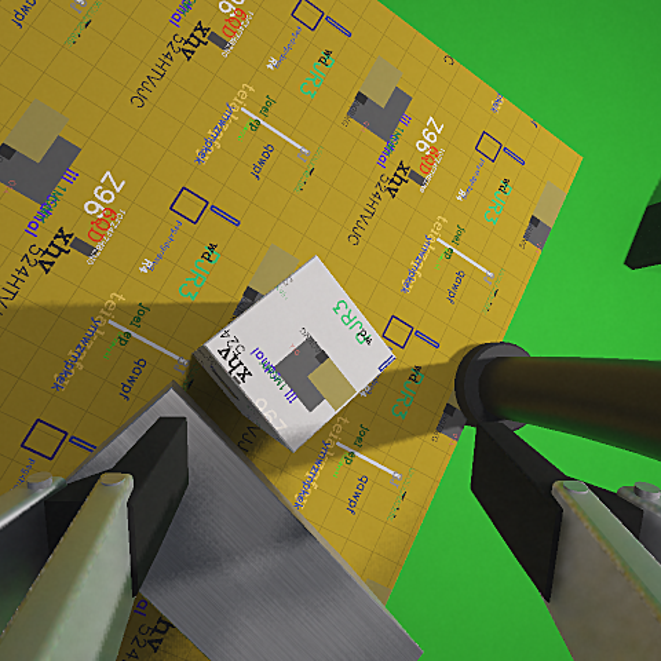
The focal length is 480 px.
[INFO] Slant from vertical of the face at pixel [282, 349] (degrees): 90
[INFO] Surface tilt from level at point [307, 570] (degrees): 0
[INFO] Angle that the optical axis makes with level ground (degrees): 72
